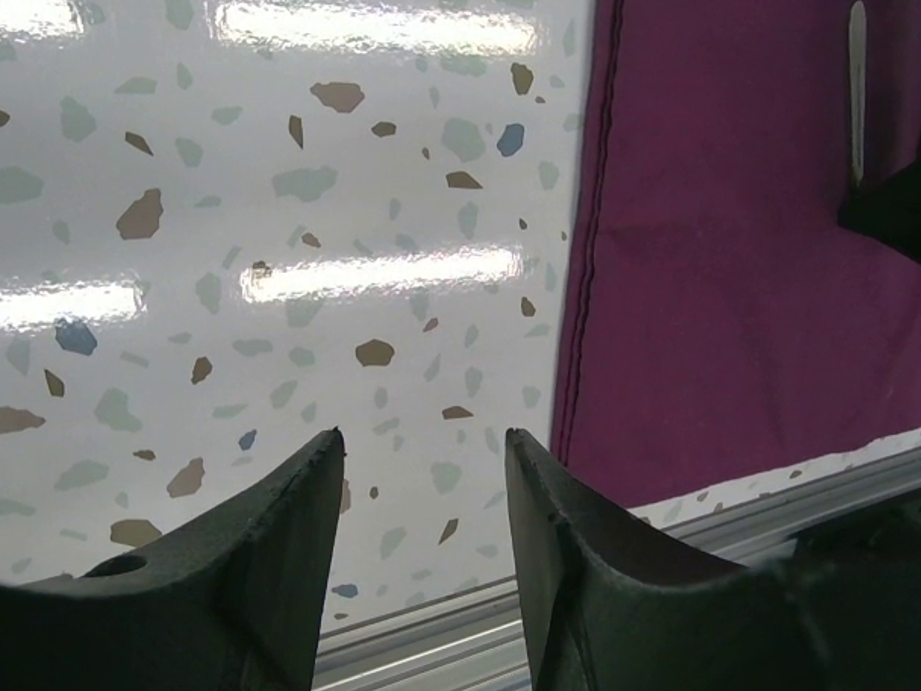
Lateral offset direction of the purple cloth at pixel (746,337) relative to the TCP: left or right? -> right
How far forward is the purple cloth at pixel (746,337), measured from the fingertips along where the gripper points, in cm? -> 16.8cm
